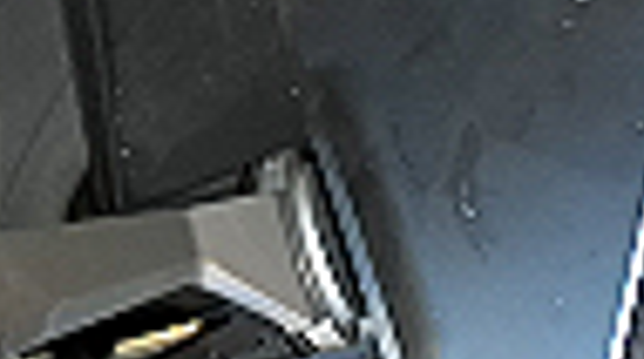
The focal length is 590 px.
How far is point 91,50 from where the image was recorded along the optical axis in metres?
0.512

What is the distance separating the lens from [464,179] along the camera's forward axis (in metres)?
0.397

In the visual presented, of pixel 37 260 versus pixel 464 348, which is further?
pixel 464 348

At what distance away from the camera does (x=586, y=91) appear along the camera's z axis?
1.260 feet

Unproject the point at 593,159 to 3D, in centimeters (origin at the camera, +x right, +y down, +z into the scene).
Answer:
(16.5, -1.3, 38.0)

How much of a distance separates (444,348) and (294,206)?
13.9 centimetres

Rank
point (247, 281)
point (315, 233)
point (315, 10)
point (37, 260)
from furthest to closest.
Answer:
point (315, 10) > point (315, 233) > point (247, 281) > point (37, 260)

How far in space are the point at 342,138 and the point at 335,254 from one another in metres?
0.089

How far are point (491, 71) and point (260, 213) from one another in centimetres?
19.1

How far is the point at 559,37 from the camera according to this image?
1.282ft

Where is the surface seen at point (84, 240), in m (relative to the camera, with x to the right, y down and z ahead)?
(-0.077, 0.020, 0.185)

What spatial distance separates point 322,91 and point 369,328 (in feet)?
0.561

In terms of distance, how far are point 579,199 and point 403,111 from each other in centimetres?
12.1

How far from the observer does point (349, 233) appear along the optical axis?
0.382 m

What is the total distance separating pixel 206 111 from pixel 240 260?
0.742 feet

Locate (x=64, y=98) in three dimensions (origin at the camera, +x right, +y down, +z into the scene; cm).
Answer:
(-22.1, -7.0, 48.5)

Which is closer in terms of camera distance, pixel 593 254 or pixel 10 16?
pixel 593 254

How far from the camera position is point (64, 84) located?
1.597 feet

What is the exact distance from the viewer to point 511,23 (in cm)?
39.9

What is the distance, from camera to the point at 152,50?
507mm

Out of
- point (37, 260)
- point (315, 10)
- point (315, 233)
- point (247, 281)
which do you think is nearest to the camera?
point (37, 260)

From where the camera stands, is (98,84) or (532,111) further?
(98,84)

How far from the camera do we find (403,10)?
418 millimetres
